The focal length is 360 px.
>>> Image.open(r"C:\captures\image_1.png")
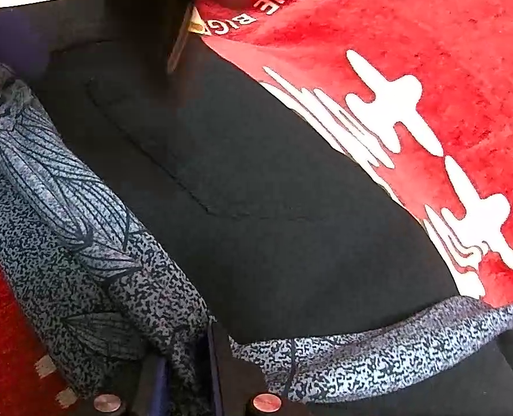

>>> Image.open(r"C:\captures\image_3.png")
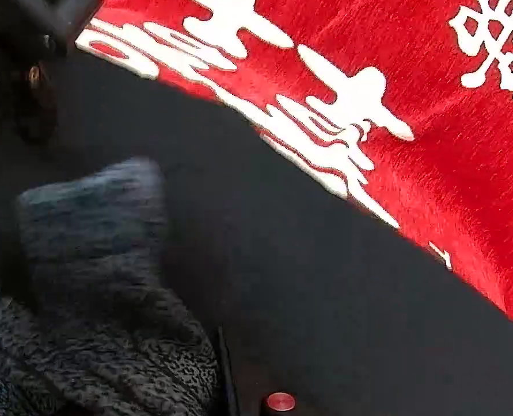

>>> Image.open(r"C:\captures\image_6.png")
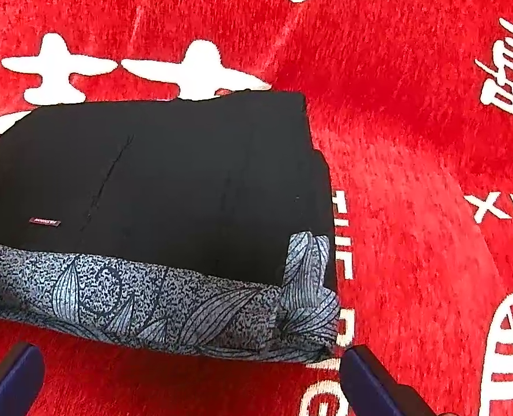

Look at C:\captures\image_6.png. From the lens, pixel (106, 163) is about 9.0 inches away.
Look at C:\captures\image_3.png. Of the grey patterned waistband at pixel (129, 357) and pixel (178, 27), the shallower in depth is the grey patterned waistband at pixel (129, 357).
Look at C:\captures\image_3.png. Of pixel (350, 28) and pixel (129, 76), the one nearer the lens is pixel (129, 76).
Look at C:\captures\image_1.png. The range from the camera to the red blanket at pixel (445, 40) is 15.3 inches.
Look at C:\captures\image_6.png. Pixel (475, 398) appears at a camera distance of 8.4 inches.
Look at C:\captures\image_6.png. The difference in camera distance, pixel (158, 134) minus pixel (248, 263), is 2.3 inches.
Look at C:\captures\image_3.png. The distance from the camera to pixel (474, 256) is 15.4 inches.
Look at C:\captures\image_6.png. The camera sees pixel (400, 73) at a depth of 15.2 inches.
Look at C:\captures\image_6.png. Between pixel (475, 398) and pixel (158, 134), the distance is 12.6 inches.
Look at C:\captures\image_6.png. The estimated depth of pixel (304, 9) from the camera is 13.6 inches.
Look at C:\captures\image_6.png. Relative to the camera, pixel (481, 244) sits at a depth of 13.9 inches.
